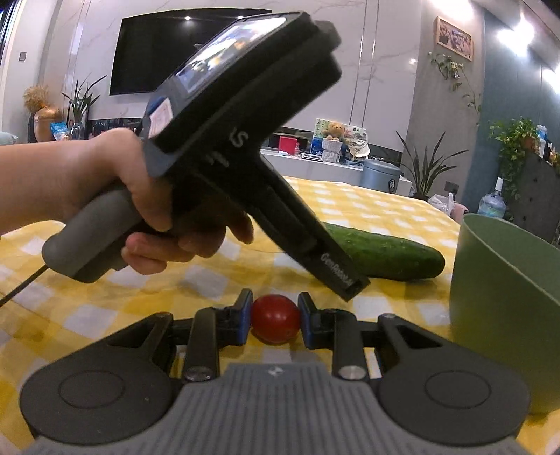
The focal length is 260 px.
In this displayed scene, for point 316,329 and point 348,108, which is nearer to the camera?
point 316,329

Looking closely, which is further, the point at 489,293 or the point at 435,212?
the point at 435,212

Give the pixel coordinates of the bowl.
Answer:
[504, 301]

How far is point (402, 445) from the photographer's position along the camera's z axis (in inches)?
1.42

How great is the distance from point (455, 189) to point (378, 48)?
1.39 metres

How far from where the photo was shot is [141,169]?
0.326 ft

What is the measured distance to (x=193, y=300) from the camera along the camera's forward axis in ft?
0.52

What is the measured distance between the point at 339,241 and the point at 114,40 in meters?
2.44

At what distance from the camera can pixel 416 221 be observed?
1.312 feet

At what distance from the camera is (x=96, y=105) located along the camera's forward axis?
163.8 cm

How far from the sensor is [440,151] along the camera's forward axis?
183.0cm

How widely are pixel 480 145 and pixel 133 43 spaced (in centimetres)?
306.0

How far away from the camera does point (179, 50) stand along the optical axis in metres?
1.45

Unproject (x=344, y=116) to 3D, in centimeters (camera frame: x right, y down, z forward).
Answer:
(50.0, -87.7, 174.4)

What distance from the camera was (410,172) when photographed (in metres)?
1.89

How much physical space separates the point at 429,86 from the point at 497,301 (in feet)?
7.39

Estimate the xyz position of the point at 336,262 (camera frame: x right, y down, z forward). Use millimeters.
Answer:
(30, 13, 128)

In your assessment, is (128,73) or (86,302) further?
(128,73)

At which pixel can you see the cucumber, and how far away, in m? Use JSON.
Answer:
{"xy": [392, 252], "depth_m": 0.199}

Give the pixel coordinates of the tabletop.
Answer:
(368, 207)

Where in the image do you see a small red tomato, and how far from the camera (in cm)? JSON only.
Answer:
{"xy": [275, 319], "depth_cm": 11.0}
